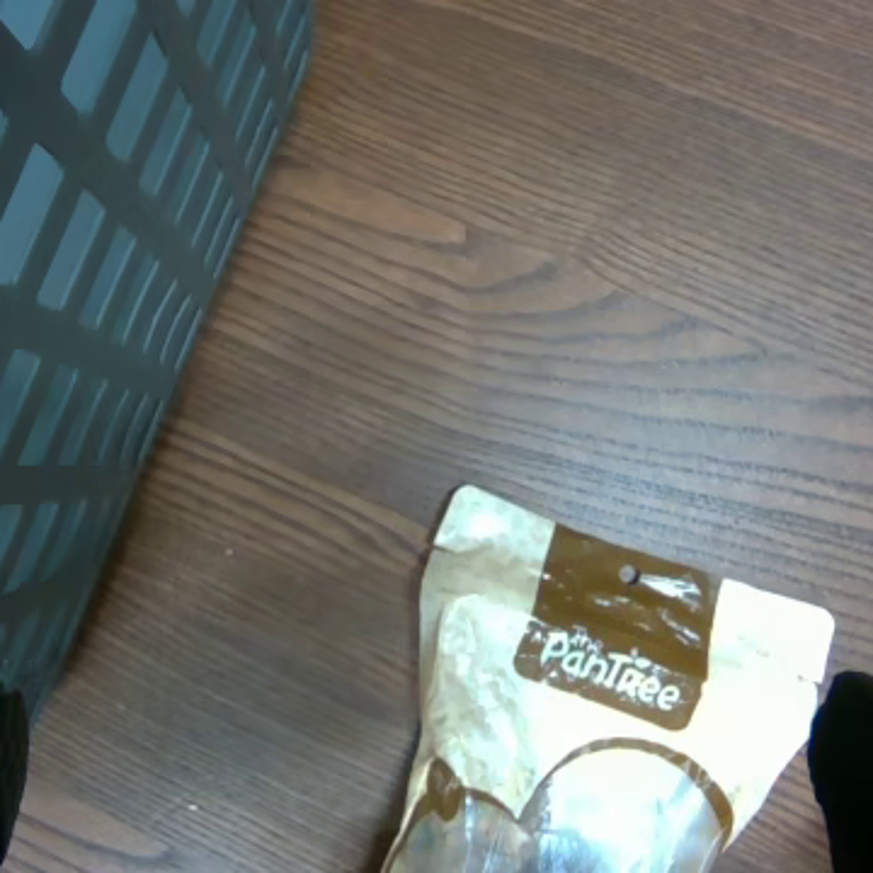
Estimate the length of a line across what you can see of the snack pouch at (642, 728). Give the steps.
Real size ≈ 14.6 cm
Edges: (419, 677), (785, 762)
Apparent size = √((785 - 419)² + (762 - 677)²) = 376 px
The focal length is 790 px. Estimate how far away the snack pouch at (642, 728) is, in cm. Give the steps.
Depth = focal length × real size / apparent size = 790 × 14.6 / 376 = 30.7 cm
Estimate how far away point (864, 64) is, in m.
0.335
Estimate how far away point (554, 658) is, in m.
0.302
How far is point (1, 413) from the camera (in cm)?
17.0
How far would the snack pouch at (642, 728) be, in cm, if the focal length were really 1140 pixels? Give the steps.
Depth = focal length × real size / apparent size = 1140 × 14.6 / 376 = 44.3 cm
